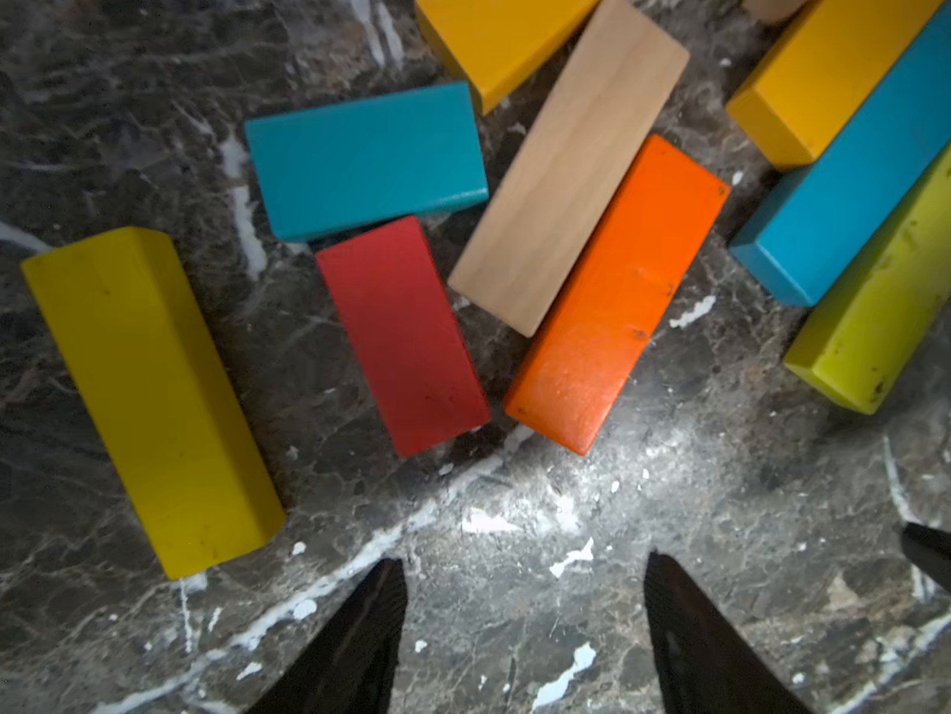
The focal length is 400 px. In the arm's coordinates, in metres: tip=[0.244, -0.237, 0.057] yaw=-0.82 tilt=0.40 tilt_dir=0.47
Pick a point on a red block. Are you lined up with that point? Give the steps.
Red block: pixel (400, 334)
Spot straight below the gripper: (505, 490)
Error right in the image ≈ -0.031 m
Error up in the image ≈ 0.052 m
Image right, in the arm's axes = (cos(yaw), sin(yaw)) = (cos(-0.82), sin(-0.82)) = (0.682, -0.731)
Image up, in the arm's axes = (-sin(yaw), cos(yaw)) = (0.731, 0.682)
Move = error right * image right + error up * image up = -0.031 * (0.682, -0.731) + 0.052 * (0.731, 0.682) = (0.017, 0.058) m
New position = tip + move = (0.244, -0.237) + (0.017, 0.058) = (0.261, -0.179) m
Length of the move = sqrt(0.017^2 + 0.058^2) = 0.060 m
Lined up (within 0.02 m)? 0.060 >= 0.02, so no
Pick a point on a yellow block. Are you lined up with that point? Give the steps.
Yellow block: pixel (150, 396)
Spot straight below the gripper: (505, 490)
Error right in the image ≈ -0.098 m
Error up in the image ≈ 0.038 m
Image right, in the arm's axes = (cos(yaw), sin(yaw)) = (cos(-0.82), sin(-0.82)) = (0.682, -0.731)
Image up, in the arm's axes = (-sin(yaw), cos(yaw)) = (0.731, 0.682)
Move = error right * image right + error up * image up = -0.098 * (0.682, -0.731) + 0.038 * (0.731, 0.682) = (-0.039, 0.098) m
New position = tip + move = (0.244, -0.237) + (-0.039, 0.098) = (0.205, -0.139) m
Length of the move = sqrt((-0.039)^2 + 0.098^2) = 0.105 m
Lined up (within 0.02 m)? 0.105 >= 0.02, so no
